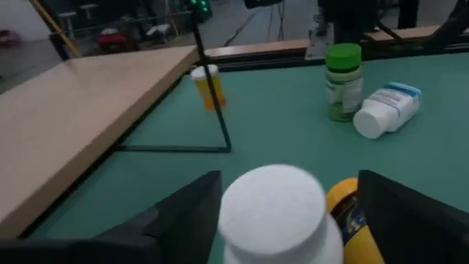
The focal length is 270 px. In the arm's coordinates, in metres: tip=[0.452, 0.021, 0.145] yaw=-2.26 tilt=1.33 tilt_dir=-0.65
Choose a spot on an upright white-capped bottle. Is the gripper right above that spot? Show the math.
Upright white-capped bottle: pixel (275, 213)
Going straight down, the gripper lands at: (296, 211)
Gap right in the image: about -0.009 m
Gap up in the image: about 0.000 m
Image right, in the arm's axes = (cos(yaw), sin(yaw)) = (cos(-2.26), sin(-2.26)) = (-0.636, -0.772)
Image up, in the arm's axes = (-sin(yaw), cos(yaw)) = (0.772, -0.636)
Move = gap right * image right + gap up * image up = -0.009 * (-0.636, -0.772) + 0.000 * (0.772, -0.636) = (0.006, 0.007) m
New position = tip + move = (0.452, 0.021) + (0.006, 0.007) = (0.458, 0.028) m
Length of the move = sqrt(0.006^2 + 0.007^2) = 0.009 m
Lined up (within 0.02 m)? 0.009 < 0.02, so yes
